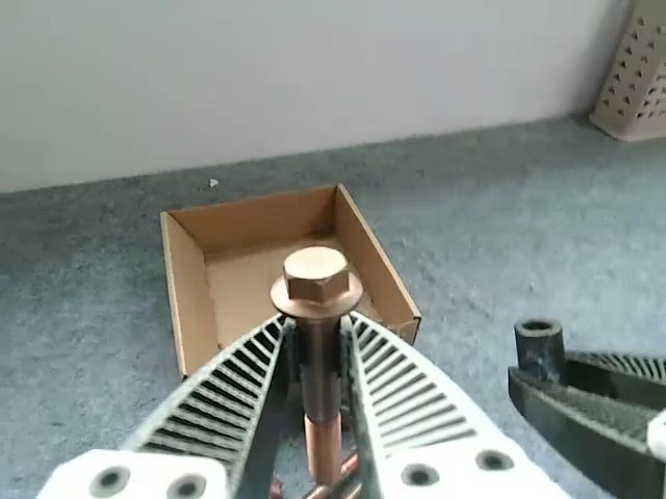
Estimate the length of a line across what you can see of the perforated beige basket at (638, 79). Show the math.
Real size ≈ 13.3 cm
Edge pixels: (627, 26), (627, 140)
Size in pixels = 140 − 26 = 114 px
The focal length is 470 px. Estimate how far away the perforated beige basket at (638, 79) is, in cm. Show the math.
Depth = focal length × real size ÷ size in pixels = 470 × 13.3 ÷ 114 = 54.8 cm
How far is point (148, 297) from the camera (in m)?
0.371
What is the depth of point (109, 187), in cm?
46.5
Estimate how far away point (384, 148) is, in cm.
54.4
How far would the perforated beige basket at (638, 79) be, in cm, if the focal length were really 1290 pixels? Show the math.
Depth = focal length × real size ÷ size in pixels = 1290 × 13.3 ÷ 114 = 150.5 cm
